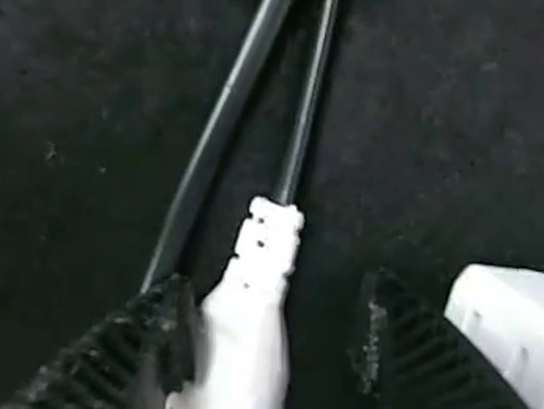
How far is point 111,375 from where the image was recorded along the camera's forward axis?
4.06 inches

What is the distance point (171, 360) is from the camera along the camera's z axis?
0.11 m

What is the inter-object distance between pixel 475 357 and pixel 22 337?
0.08 metres

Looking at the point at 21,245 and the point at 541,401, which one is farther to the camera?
the point at 21,245

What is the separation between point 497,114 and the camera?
0.368 ft

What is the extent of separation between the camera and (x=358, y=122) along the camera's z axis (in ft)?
0.38

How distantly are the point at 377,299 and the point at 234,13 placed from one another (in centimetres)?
5.0

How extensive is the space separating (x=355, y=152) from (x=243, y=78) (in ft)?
0.07

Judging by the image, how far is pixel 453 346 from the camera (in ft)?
0.34

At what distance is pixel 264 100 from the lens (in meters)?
0.12

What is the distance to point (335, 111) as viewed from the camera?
11.4 centimetres

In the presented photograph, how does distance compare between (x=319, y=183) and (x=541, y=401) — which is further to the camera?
(x=319, y=183)

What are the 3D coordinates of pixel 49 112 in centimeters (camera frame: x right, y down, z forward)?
(-3.7, -1.5, 11.9)

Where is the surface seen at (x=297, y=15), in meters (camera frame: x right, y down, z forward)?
(0.004, -0.029, 0.110)

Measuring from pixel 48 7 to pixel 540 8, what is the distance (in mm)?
76

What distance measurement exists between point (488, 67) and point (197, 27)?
4.5 cm

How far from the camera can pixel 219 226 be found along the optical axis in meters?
0.12

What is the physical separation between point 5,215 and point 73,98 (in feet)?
0.08

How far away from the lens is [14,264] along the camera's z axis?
12.6cm

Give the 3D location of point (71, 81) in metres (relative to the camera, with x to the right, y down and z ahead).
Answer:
(-0.033, -0.020, 0.117)

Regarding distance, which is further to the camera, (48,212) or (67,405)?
(48,212)
